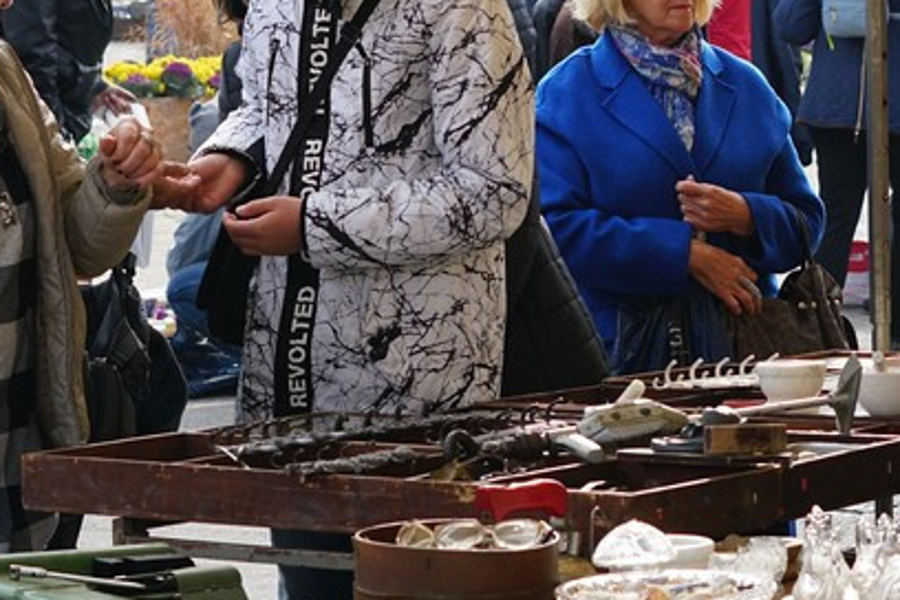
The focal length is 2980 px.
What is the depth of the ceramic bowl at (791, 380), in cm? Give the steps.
Edge pixels: (758, 383), (827, 373)
True size ≈ 11.3 cm
Size in pixels = √((827 − 758)² + (383 − 373)²) = 70 px
Distance from the camera = focal length × true size ÷ size in pixels = 2980 × 11.3 ÷ 70 = 481.1 cm
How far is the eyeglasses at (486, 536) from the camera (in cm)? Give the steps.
Edge pixels: (396, 534), (558, 535)
True size ≈ 20.1 cm
Size in pixels = √((558 − 396)² + (535 − 534)²) = 162 px
Distance from the camera = focal length × true size ÷ size in pixels = 2980 × 20.1 ÷ 162 = 369.7 cm
